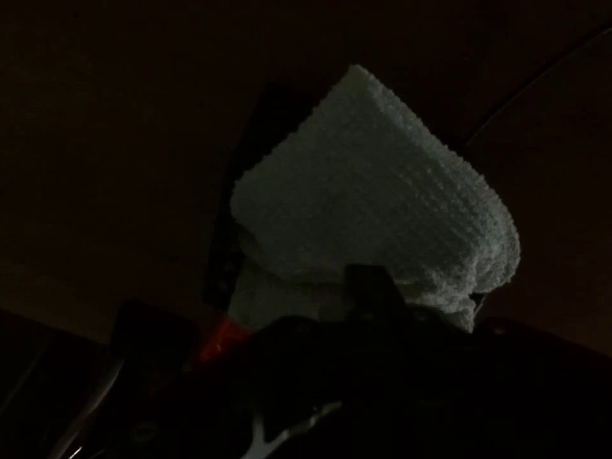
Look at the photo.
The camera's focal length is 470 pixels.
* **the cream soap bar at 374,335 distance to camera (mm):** cream soap bar not found
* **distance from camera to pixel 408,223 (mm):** 184
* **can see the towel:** yes
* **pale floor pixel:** not in frame
